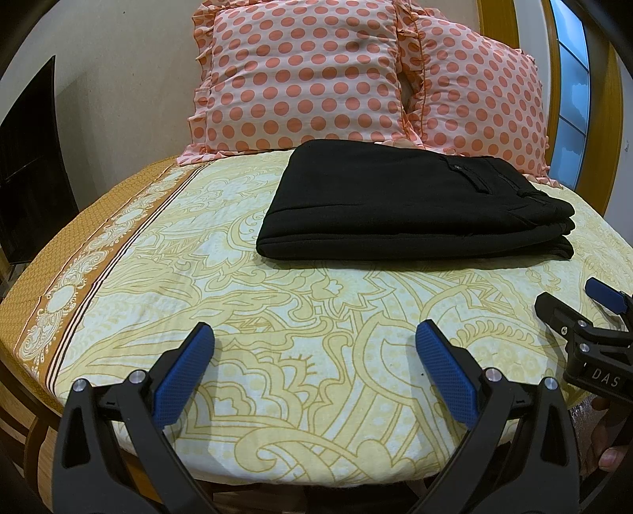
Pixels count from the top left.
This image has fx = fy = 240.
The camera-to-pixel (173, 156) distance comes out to 49.4 cm.
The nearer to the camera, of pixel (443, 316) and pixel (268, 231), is pixel (443, 316).
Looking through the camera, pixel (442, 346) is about 8.4 cm away.
